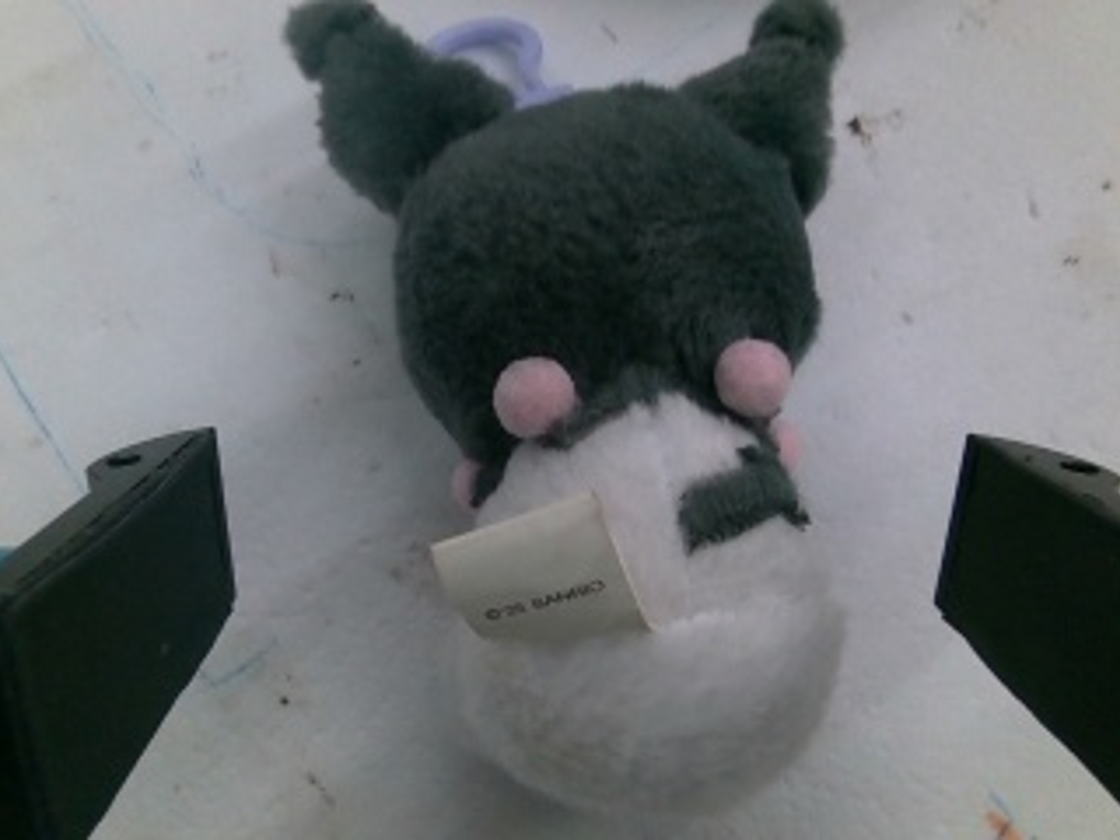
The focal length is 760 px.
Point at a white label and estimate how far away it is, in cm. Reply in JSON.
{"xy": [537, 582], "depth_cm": 7.7}
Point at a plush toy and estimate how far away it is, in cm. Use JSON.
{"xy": [607, 288], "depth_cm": 9.6}
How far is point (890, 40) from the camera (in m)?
0.169
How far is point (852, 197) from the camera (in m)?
0.158
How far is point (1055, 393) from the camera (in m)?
0.147
